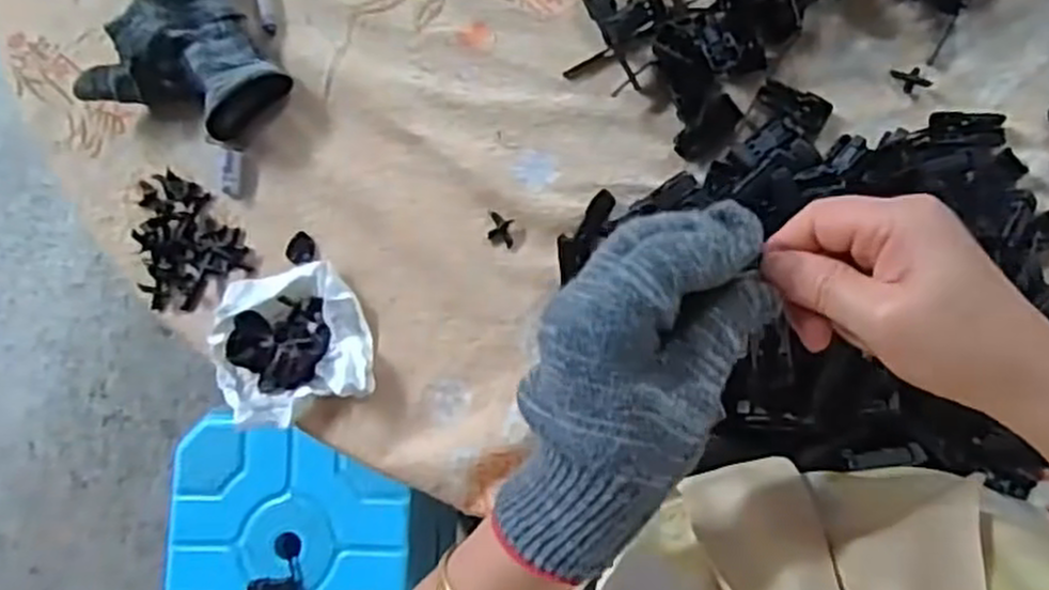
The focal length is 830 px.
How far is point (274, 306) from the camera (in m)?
0.53
